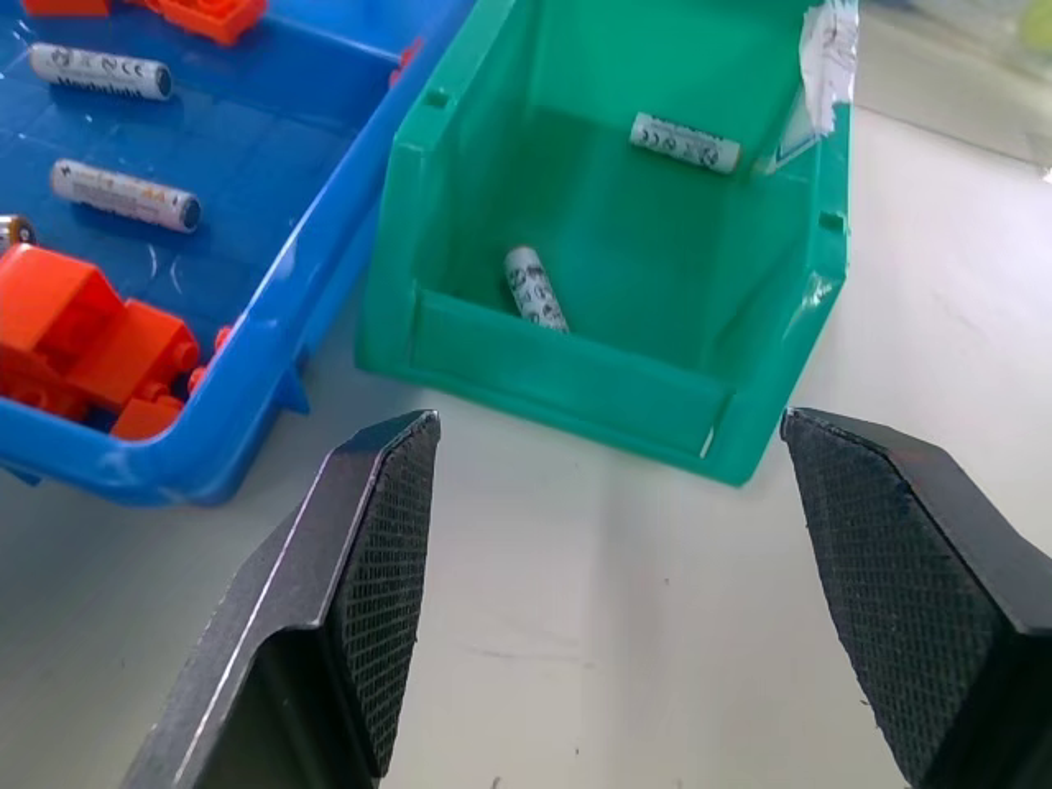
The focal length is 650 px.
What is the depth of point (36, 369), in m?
0.165
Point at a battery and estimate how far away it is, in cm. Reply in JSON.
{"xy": [115, 193], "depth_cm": 21.0}
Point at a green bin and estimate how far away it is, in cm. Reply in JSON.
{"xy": [699, 278], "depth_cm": 25.2}
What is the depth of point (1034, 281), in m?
0.294
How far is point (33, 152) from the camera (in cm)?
22.8
